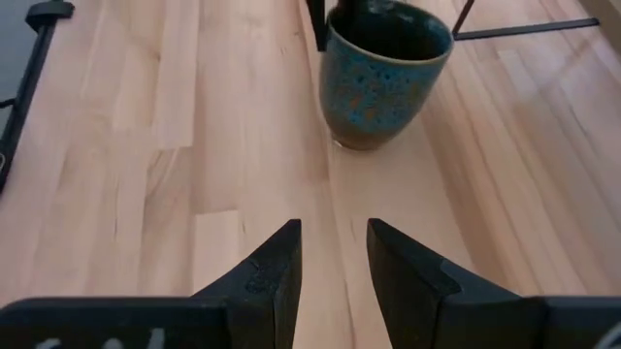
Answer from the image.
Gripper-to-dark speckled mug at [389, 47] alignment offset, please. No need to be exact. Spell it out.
Right by six centimetres, up by six centimetres

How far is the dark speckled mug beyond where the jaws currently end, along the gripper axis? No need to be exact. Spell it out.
Twenty-one centimetres

